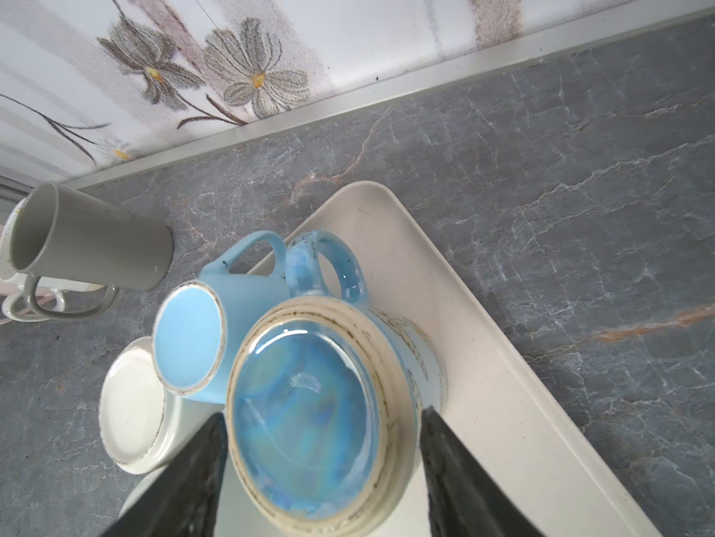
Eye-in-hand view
(1) Depth of the light blue mug near <189, 343> from the viewer?
Solution: 16.6 centimeters
(2) Lateral offset, tool tip to the light blue mug near <189, 343>?
Solution: Left 7.2 centimeters
